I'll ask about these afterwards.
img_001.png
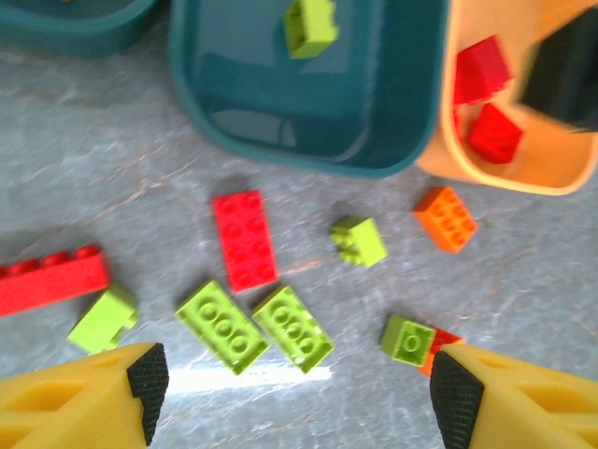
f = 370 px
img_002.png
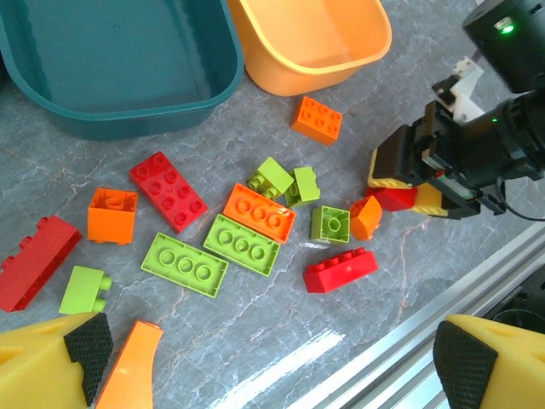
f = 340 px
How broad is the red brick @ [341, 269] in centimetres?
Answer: 2.6
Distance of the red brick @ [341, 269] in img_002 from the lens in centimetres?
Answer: 30.0
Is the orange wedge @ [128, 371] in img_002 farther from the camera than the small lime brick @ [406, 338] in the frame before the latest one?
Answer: no
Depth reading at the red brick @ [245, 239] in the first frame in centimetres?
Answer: 24.2
